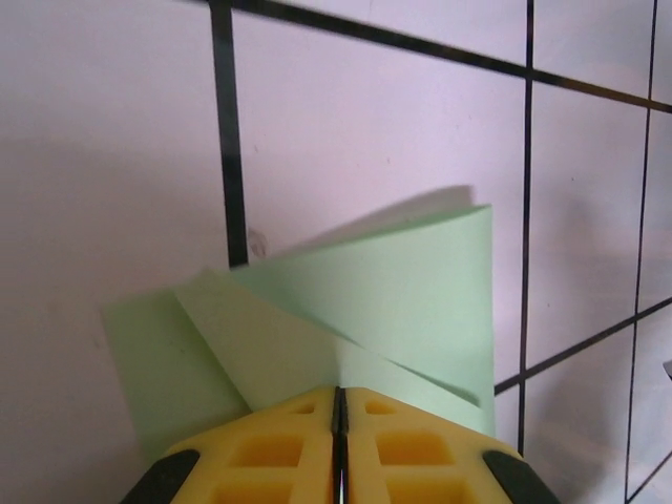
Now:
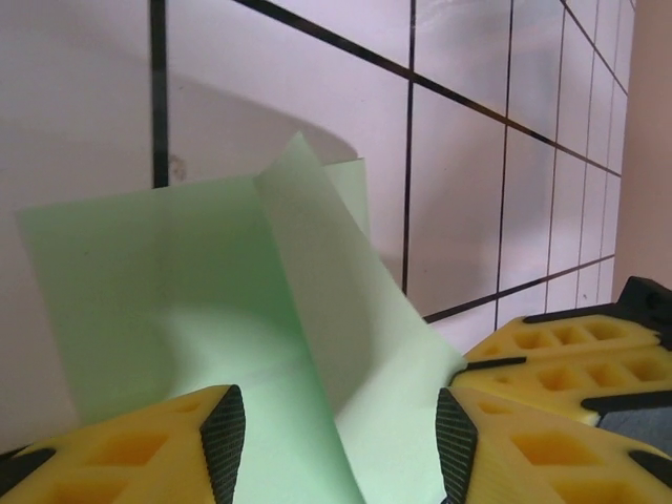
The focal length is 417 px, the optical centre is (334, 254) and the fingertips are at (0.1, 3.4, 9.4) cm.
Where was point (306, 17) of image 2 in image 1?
[402, 30]
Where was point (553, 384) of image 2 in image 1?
out of view
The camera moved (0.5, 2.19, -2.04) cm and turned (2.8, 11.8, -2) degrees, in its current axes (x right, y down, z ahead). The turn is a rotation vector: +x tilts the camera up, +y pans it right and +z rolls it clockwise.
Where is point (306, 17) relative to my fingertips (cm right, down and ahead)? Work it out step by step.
In image 1: (402, 30)
Lens distortion: small
With the camera's turn undone = (402, 30) rotated by (-2.8, -11.8, 2) degrees = (322, 59)
Disparity in y = 59 - 17 = 42 px
Pixels from centre = 59 - 254 = -195 px
Depth = (focal length * move down - pixels from centre * move ahead) / disparity = (417 * 2.19 - (-195) * (-2.04)) / 42 = (913.23 - 397.8) / 42 = 515.43 / 42 = 12.3 cm
Right of the camera = (x - centre x) * depth / focal length = (306 - 334) * 12.3 / 417 = -0.8 cm
Down from the camera = (y - centre y) * depth / focal length = (17 - 254) * 12.3 / 417 = -7.0 cm
Offset = (right, down, depth) - fingertips = (-0.8, -7.0, 12.3) - (0.1, 3.4, 9.4) = (-0.9, -10.4, 2.9) cm
Between the fingers? no
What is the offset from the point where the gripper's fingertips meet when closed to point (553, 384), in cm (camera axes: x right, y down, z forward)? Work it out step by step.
In image 1: out of view, so can't triangulate
Depth by eye: about 12.4 cm
Right of the camera = (x - centre x) * depth / focal length = (553 - 334) * 12.4 / 417 = 6.5 cm
Down from the camera = (y - centre y) * depth / focal length = (384 - 254) * 12.4 / 417 = 3.9 cm
Offset = (right, down, depth) - fingertips = (6.5, 3.9, 12.4) - (0.1, 3.4, 9.4) = (6.4, 0.5, 3.0) cm
Between the fingers? no
